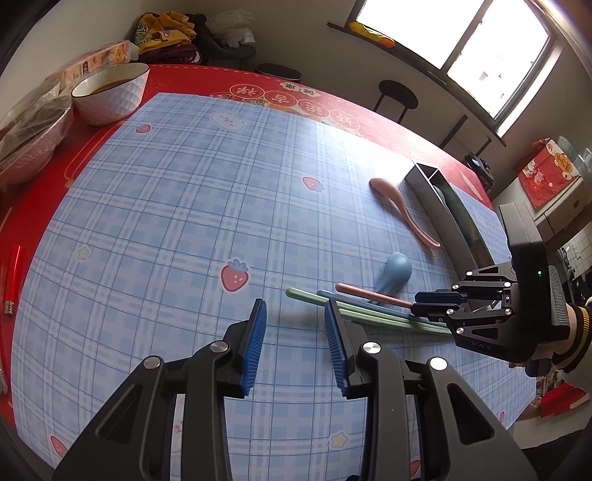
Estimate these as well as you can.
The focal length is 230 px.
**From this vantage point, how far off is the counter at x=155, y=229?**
roughly 7.5 inches

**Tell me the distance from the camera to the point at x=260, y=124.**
roughly 12.7 inches

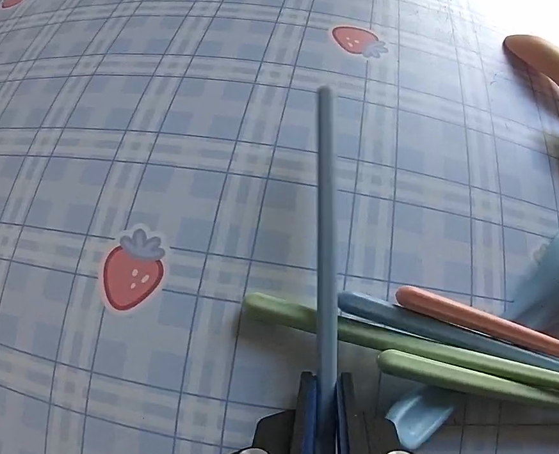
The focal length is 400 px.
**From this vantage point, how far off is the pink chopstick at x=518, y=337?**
roughly 4.6 inches

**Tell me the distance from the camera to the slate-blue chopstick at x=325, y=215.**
roughly 5.2 inches

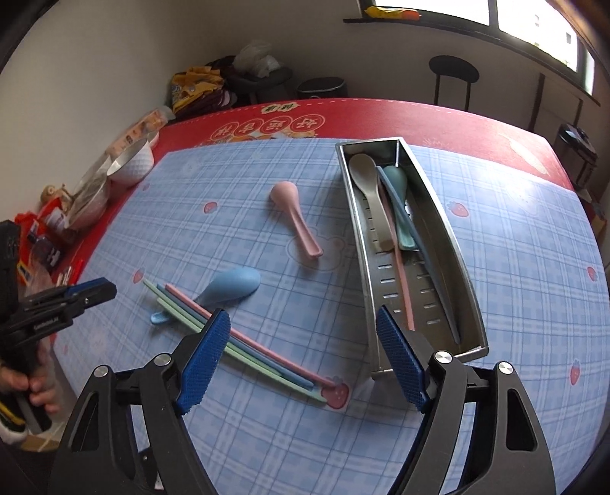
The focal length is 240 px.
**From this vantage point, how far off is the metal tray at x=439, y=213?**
roughly 7.9 inches

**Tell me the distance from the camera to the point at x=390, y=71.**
roughly 32.7 inches

